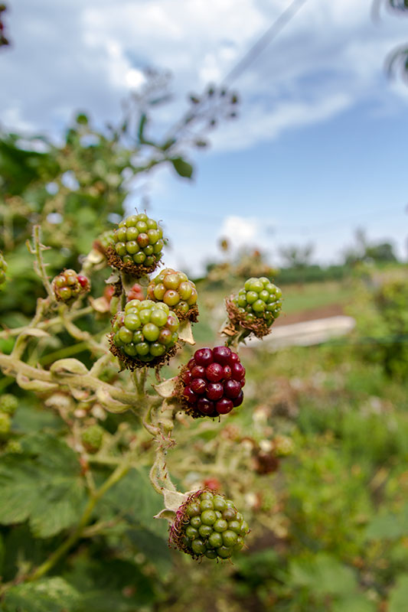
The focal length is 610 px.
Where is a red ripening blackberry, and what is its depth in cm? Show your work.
Pixel: (211, 382)
Edges: (190, 415), (232, 350)
Size in the image = √((232 - 190)² + (415 - 350)²) = 77 px
Physical size ≈ 2.0 cm
Distance = focal length × physical size / size in the image = 610 × 2.0 / 77 = 15.8 cm
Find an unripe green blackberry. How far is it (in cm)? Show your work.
Pixel: (208, 527)
Edges: (174, 522), (248, 532)
Size in the image = √((248 - 174)² + (532 - 522)²) = 75 px
Physical size ≈ 1.8 cm
Distance = focal length × physical size / size in the image = 610 × 1.8 / 75 = 14.6 cm
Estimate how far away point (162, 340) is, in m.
0.15
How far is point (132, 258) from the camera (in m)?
0.17
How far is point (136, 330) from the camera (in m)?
0.15
